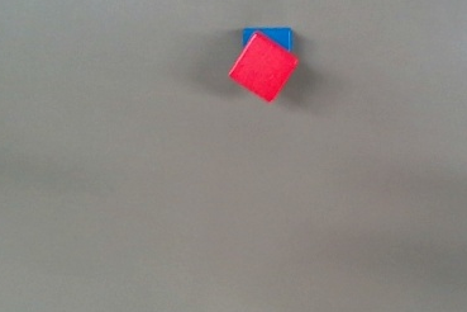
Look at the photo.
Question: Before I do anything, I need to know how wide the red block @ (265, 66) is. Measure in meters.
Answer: Around 0.048 meters, I'd say.

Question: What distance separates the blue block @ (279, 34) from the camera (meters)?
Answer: About 0.497 meters.

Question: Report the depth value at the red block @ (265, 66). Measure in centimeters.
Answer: Approximately 45.3 centimeters.

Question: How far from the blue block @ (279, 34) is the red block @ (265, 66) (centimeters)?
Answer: Looks like 6.2 centimeters.

